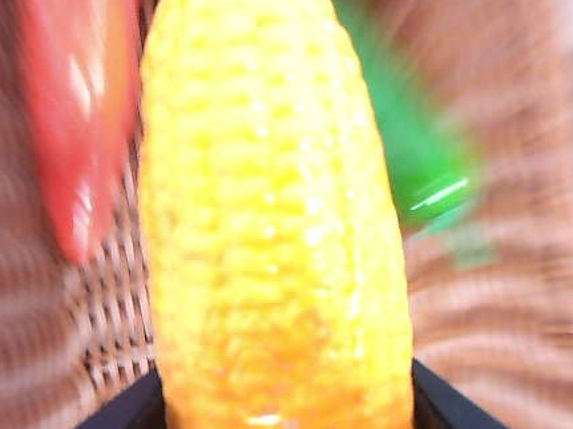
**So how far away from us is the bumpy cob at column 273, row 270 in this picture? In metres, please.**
Approximately 0.083 metres

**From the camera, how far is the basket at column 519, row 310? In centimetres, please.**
Approximately 20.5 centimetres

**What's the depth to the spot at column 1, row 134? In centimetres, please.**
Approximately 18.5 centimetres

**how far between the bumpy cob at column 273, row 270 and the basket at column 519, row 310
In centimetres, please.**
Approximately 14.9 centimetres

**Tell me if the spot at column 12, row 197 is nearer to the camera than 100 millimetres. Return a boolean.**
False

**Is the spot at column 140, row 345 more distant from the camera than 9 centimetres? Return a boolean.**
True

